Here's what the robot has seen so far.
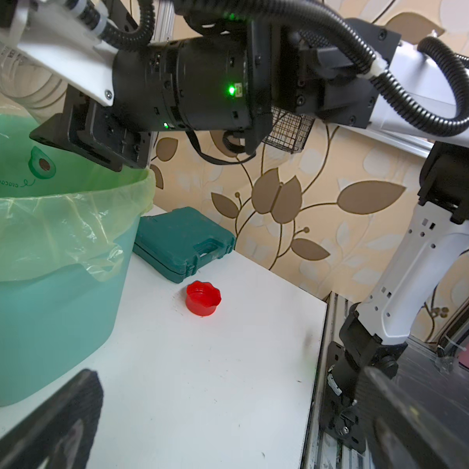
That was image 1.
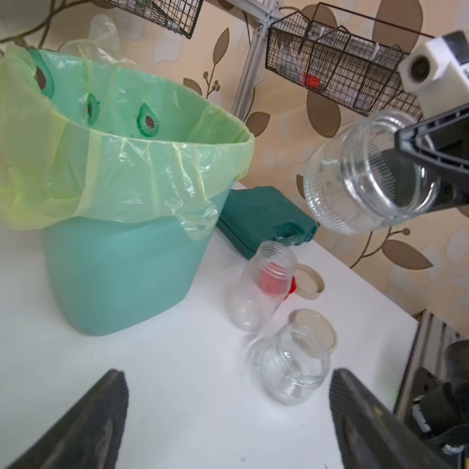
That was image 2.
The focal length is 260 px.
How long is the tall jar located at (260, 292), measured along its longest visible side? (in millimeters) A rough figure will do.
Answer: Roughly 144mm
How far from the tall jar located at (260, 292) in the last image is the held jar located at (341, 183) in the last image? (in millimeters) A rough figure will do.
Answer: Roughly 219mm
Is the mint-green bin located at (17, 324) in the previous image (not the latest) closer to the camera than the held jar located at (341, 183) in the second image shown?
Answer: No
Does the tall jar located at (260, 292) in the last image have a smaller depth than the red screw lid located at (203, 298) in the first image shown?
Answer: Yes
